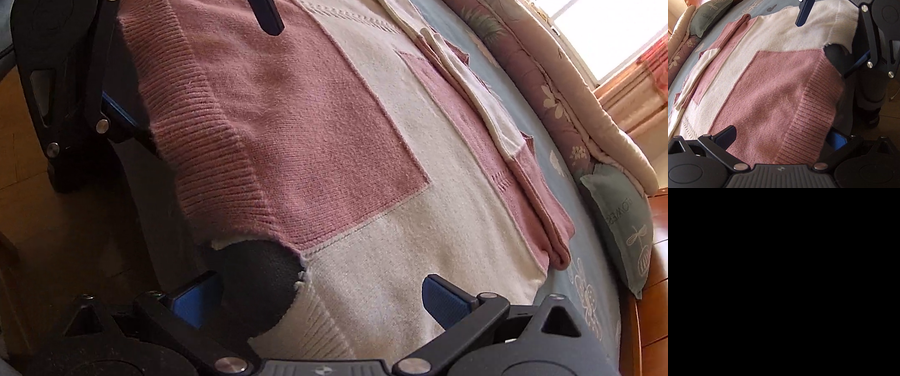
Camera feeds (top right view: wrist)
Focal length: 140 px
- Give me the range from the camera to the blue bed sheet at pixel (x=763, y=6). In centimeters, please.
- Roughly 41.2 centimeters from the viewpoint.
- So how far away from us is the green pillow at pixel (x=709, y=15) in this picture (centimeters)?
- Roughly 74.0 centimeters.
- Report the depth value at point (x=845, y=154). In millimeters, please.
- Looks like 69 millimeters.
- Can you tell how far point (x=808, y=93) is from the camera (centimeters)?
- 13.7 centimeters.
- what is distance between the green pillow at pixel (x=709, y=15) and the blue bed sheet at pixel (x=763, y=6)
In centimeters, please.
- Around 61.2 centimeters, point to point.
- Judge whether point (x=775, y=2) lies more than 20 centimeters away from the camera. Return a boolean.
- true
